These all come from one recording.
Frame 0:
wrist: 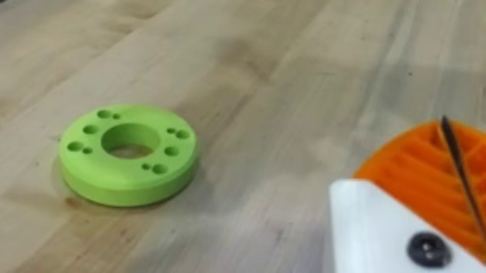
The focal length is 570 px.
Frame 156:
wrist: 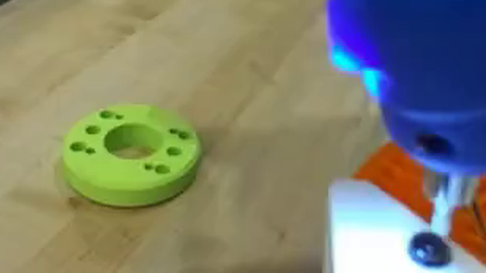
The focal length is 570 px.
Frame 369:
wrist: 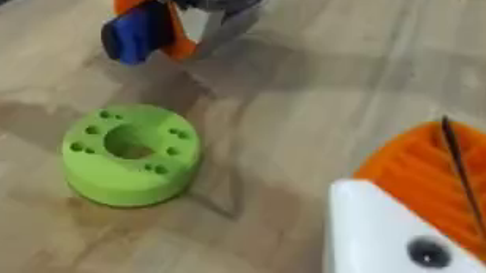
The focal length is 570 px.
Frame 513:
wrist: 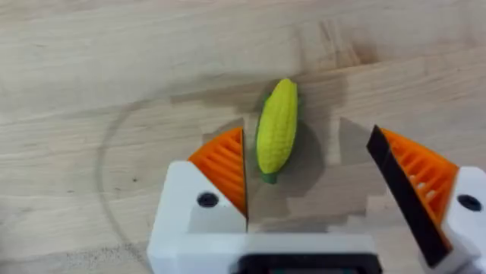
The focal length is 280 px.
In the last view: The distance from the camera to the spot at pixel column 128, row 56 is 19 centimetres.
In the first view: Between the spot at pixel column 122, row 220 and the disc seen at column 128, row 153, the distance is 6 centimetres.
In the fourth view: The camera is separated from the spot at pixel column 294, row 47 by 20 centimetres.
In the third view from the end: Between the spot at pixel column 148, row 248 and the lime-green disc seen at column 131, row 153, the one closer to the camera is the spot at pixel column 148, row 248.
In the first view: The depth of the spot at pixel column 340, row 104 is 50 centimetres.
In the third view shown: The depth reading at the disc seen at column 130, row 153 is 42 centimetres.
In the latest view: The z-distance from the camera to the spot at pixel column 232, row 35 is 20 centimetres.
